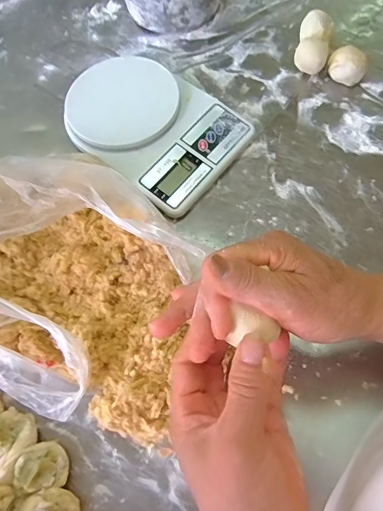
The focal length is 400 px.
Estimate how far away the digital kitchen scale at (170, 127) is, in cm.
48.0
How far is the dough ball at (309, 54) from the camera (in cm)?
51.5
